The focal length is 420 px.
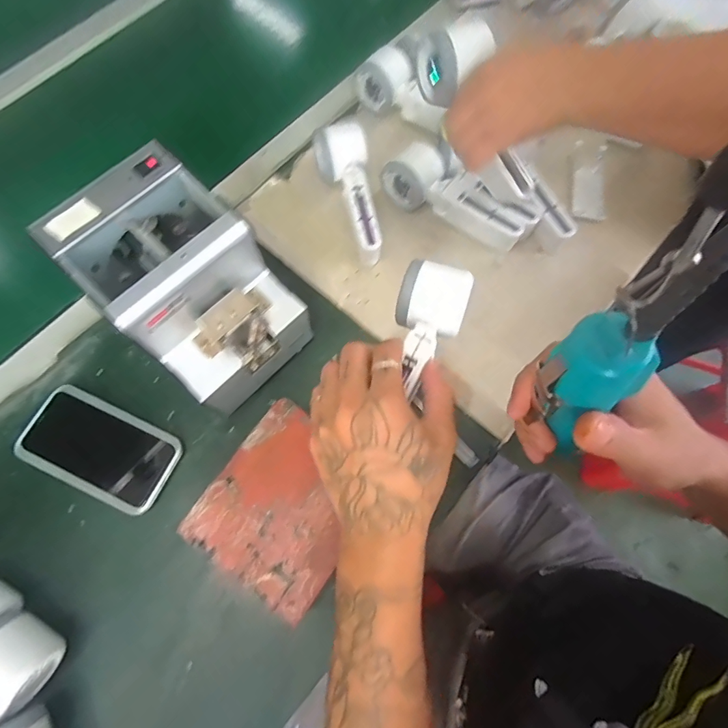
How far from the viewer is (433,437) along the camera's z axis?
28.0cm

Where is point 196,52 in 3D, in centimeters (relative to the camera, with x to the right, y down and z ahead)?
(-24.3, -45.3, 61.6)

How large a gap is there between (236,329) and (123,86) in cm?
51.3

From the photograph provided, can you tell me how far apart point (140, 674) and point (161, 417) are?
0.753 ft

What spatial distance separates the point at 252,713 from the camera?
1.297ft

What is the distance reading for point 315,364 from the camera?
1.498 feet

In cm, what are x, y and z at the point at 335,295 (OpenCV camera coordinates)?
(-3.2, -7.7, 47.6)

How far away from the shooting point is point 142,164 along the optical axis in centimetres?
34.6

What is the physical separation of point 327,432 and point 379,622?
119 millimetres

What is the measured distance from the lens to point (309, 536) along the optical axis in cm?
36.3

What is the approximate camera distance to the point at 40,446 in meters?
0.408

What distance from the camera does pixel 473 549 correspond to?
55.3 cm

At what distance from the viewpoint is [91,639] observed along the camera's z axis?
0.372m

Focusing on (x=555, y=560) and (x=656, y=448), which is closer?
(x=656, y=448)

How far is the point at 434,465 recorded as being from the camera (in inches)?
10.73

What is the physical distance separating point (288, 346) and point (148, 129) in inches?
19.39

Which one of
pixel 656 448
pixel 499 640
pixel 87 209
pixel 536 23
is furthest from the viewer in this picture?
pixel 536 23

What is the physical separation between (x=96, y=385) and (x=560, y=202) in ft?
1.752

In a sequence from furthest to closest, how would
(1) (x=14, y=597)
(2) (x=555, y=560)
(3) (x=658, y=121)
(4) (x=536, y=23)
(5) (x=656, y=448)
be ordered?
(4) (x=536, y=23) > (2) (x=555, y=560) > (1) (x=14, y=597) > (3) (x=658, y=121) > (5) (x=656, y=448)

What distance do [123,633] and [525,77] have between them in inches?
22.89

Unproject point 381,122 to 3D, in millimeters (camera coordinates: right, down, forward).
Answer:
(23, -308, 538)

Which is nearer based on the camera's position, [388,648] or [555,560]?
[388,648]

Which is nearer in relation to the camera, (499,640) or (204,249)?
(204,249)
